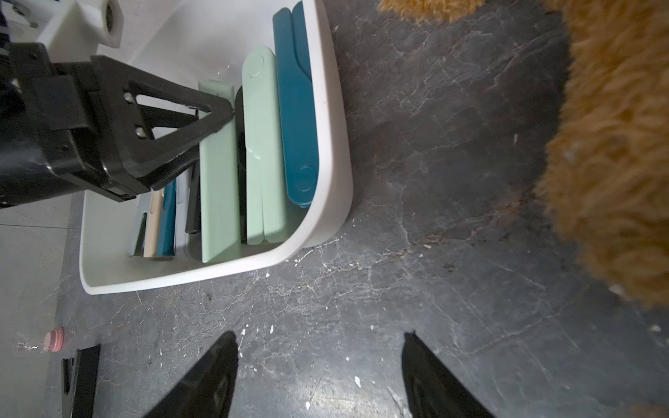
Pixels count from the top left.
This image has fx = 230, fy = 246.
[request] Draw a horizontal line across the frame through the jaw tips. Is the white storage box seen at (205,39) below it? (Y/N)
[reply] N
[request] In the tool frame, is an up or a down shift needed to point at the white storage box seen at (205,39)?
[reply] up
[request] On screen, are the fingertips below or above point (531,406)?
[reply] above
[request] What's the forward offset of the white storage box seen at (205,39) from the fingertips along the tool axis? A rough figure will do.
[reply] approx. 24 centimeters
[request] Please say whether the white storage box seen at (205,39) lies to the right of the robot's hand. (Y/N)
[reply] N
